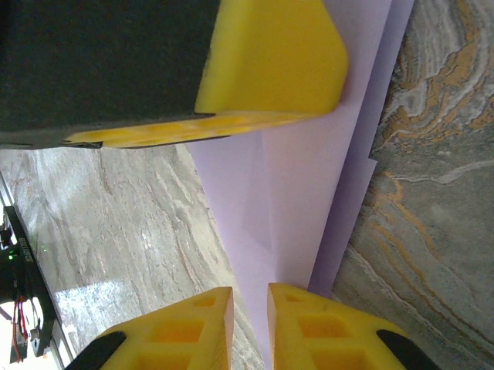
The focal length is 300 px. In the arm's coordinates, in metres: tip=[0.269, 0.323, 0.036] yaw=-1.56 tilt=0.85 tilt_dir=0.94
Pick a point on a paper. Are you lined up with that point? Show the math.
Paper: pixel (270, 180)
Spot straight below the gripper: (282, 286)
Offset right in the picture ≈ -0.003 m
Offset up in the picture ≈ 0.037 m
Picture right, in the arm's axes = (cos(yaw), sin(yaw)) = (cos(-1.56), sin(-1.56)) = (0.011, -1.000)
Picture up, in the arm's axes = (-sin(yaw), cos(yaw)) = (1.000, 0.011)
Move = offset right · picture right + offset up · picture up = -0.003 · (0.011, -1.000) + 0.037 · (1.000, 0.011) = (0.037, 0.003) m
Target = tip + move = (0.269, 0.323) + (0.037, 0.003) = (0.306, 0.326) m
Distance to move = √(0.037² + 0.003²) = 0.037 m
Lined up (within 0.02 m)? 0.037 ≥ 0.02, so no
